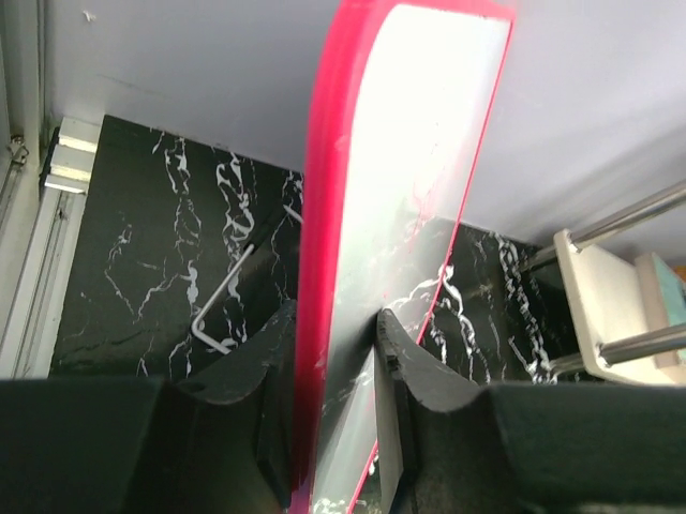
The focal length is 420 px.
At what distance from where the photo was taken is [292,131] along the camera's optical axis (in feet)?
1.272

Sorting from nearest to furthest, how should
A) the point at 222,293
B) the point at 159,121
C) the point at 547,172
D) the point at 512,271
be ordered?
the point at 222,293 < the point at 159,121 < the point at 547,172 < the point at 512,271

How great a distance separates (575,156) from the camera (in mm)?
455

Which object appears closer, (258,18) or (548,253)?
(258,18)

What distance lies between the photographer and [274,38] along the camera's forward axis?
0.301 metres

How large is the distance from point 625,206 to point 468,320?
0.945 feet

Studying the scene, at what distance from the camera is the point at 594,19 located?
304mm

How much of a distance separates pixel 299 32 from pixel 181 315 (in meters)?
0.223

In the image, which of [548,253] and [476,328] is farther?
[548,253]

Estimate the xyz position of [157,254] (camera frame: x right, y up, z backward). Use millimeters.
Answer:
(-144, 5, -320)

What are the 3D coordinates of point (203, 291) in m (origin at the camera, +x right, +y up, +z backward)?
(-0.111, -0.024, -0.328)

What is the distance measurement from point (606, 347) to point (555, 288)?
15.3 centimetres

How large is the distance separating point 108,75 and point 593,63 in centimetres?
38.6

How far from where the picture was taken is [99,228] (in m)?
0.304

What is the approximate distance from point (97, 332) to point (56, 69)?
19.7 centimetres

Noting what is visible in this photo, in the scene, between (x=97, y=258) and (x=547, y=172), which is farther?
(x=547, y=172)

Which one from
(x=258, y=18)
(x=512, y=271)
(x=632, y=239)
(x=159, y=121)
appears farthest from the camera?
(x=632, y=239)

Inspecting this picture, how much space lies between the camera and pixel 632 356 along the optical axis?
18.32 inches

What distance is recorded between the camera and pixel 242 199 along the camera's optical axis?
38.4cm

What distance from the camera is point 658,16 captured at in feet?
1.002

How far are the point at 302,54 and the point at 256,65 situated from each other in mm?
37

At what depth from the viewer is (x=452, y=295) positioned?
49.0cm

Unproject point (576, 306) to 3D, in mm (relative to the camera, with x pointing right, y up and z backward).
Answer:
(291, -58, -521)
